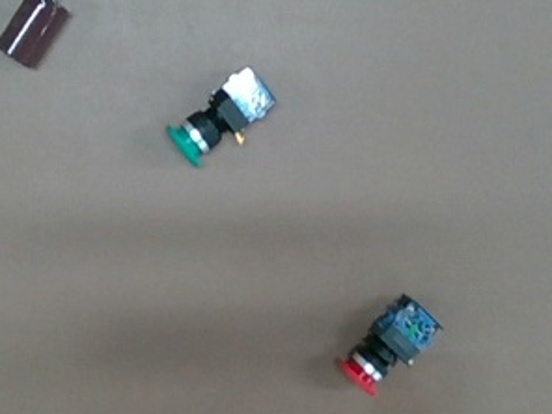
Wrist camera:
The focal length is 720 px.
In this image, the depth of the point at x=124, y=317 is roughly 22.2 inches.
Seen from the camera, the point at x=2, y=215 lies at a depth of 21.3 inches.
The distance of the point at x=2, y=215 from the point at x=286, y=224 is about 8.7 inches.
